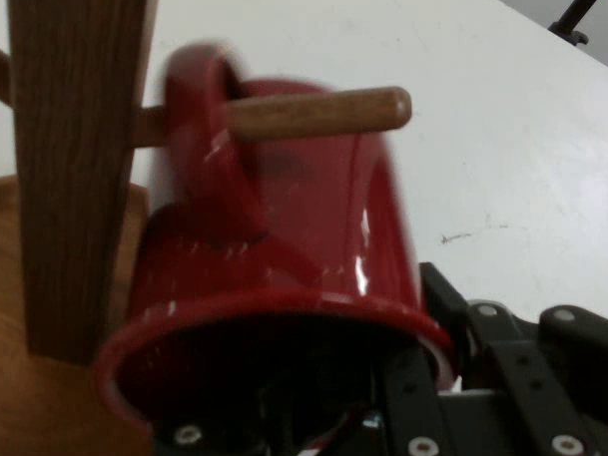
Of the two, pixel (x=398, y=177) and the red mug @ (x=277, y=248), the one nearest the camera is the red mug @ (x=277, y=248).
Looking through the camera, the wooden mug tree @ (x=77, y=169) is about 13.5 cm away.
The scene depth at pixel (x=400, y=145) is 37.0 cm.
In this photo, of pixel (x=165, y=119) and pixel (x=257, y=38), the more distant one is pixel (x=257, y=38).
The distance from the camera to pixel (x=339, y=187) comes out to 14.6 cm.
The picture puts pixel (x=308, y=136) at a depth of 12.9 cm.
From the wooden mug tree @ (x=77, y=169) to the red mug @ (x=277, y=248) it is 4.8 cm.
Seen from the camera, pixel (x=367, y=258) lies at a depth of 13.4 cm.
